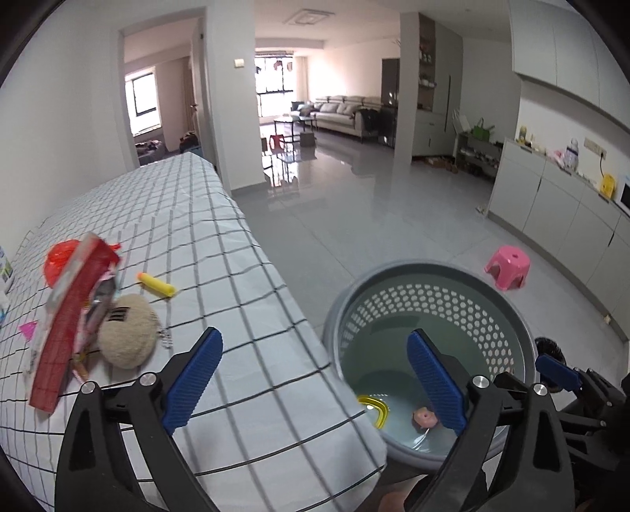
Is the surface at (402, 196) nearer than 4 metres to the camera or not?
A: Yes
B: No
A
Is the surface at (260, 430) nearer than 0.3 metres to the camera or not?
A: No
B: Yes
B
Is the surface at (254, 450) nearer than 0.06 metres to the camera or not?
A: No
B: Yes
A
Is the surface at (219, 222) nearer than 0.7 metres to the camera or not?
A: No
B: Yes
B
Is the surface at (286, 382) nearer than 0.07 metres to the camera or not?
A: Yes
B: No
B
